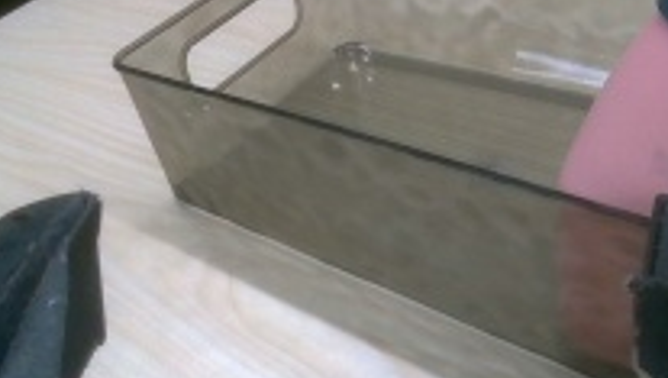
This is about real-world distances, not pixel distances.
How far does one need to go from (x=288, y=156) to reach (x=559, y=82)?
16.5cm

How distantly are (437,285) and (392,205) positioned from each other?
37 mm

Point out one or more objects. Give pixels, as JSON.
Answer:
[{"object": "clear brownish plastic bin", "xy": [314, 134]}]

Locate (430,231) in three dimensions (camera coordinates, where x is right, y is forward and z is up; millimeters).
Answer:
(31, 226, -13)

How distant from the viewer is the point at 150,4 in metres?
0.51

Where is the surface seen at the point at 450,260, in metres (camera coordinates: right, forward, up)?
(0.038, 0.231, -0.023)

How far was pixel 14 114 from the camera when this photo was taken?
423 millimetres

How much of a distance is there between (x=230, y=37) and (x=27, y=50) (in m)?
0.16

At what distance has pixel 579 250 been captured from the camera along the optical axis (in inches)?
7.55

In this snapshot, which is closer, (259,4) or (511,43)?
(511,43)

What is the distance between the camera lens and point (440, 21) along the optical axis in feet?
1.21

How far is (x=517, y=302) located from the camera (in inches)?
8.86

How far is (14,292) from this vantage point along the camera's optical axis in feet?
0.23

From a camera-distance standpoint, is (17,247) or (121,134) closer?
(17,247)

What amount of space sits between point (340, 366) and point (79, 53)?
323 mm

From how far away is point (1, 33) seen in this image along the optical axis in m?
0.52

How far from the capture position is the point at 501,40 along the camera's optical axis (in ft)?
1.16

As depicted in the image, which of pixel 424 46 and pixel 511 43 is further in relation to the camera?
pixel 424 46
